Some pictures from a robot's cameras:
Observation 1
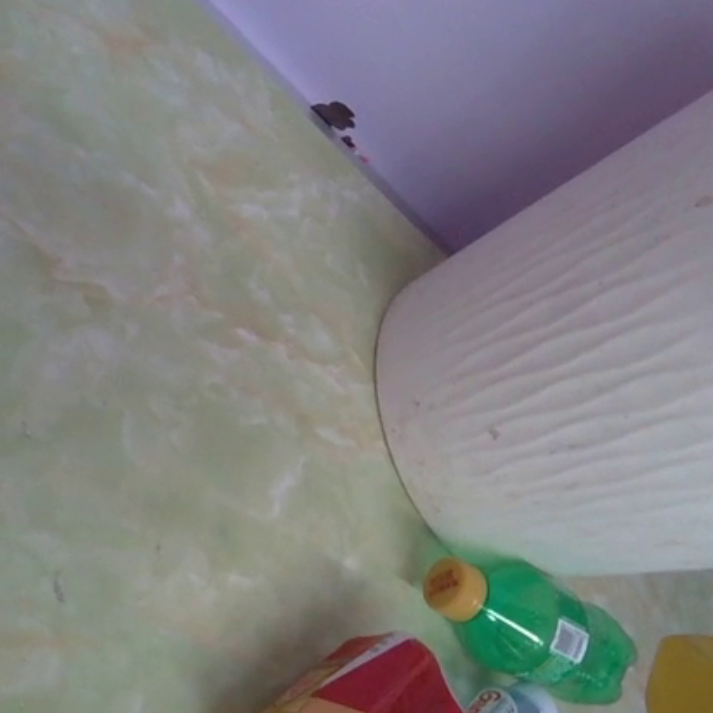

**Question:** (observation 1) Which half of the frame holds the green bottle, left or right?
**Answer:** Right

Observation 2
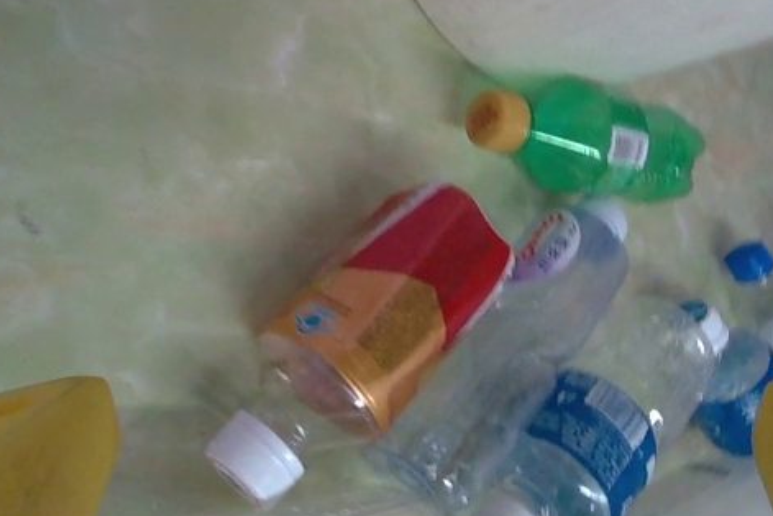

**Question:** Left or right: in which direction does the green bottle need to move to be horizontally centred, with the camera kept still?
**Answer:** Left

